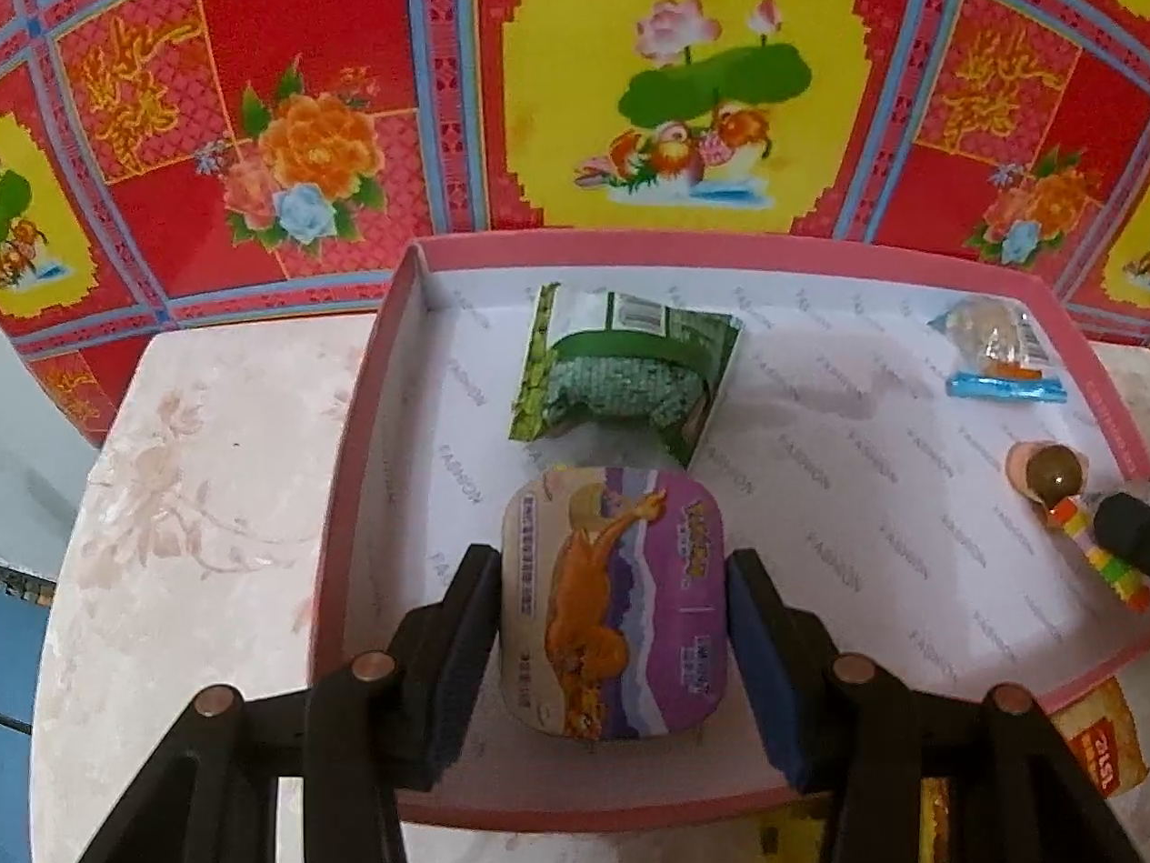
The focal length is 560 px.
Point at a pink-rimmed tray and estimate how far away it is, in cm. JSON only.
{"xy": [357, 432], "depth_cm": 13.7}
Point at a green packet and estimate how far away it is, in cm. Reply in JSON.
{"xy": [621, 377], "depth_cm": 14.9}
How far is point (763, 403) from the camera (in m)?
0.185
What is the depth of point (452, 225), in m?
0.181
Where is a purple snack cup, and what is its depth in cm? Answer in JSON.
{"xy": [621, 604], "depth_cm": 10.4}
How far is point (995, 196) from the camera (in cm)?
17.8
